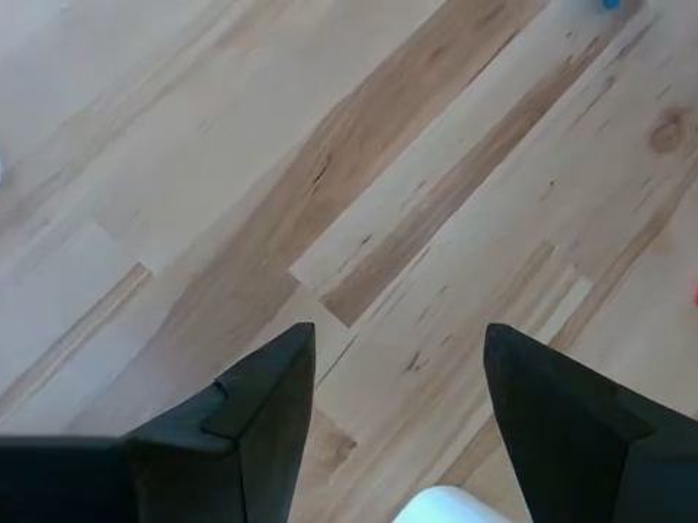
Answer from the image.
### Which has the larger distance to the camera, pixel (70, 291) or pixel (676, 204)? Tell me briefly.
Pixel (676, 204).

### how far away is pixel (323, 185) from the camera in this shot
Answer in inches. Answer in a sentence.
The camera is 10.1 inches from pixel (323, 185).

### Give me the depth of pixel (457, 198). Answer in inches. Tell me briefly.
Around 10.4 inches.

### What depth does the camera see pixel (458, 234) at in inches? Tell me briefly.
Around 10.3 inches.

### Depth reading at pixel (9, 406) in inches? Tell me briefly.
Depth: 8.9 inches.

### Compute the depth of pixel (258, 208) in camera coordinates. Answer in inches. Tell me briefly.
9.8 inches from the camera.

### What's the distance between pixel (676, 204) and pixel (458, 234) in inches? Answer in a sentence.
I get 5.6 inches.

